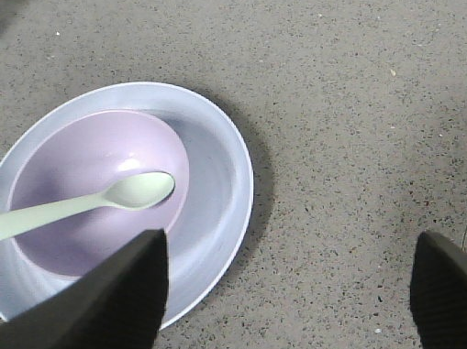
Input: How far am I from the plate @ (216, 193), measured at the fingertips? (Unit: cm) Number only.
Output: 25.7
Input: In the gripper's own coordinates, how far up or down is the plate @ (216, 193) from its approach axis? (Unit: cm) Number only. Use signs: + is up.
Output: -9.4
